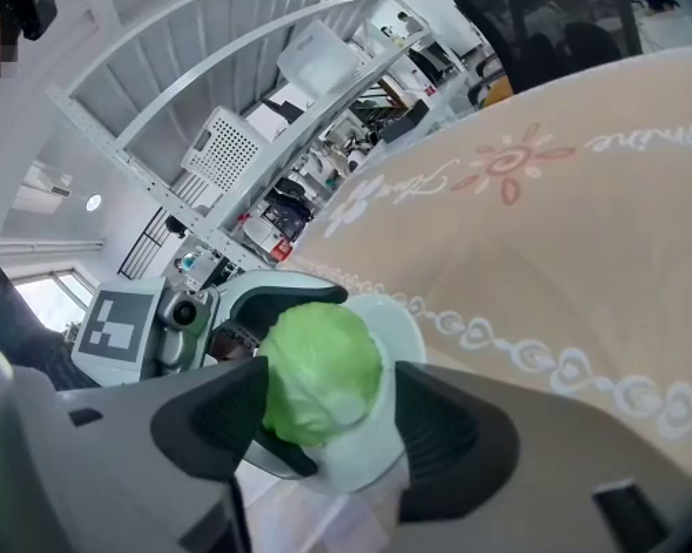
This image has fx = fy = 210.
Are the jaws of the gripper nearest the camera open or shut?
Open
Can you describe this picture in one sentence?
A wide-angle wrist view shows a round green leafy object, like a cabbage, by a white dish and two grippers, with a tan patterned cloth and white metal shelving in a cluttered room behind.
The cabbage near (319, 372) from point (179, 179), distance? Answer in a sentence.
The cabbage near (319, 372) and point (179, 179) sit about 4.4 feet from each other.
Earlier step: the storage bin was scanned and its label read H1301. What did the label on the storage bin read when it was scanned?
H1301
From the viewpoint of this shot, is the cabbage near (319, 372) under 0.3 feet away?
no
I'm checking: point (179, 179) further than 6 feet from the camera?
no
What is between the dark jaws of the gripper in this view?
A round green leafy object, like a cabbage
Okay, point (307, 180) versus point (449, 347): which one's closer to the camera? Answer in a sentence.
When point (307, 180) and point (449, 347) are compared by distance to the camera, the closer is point (449, 347).
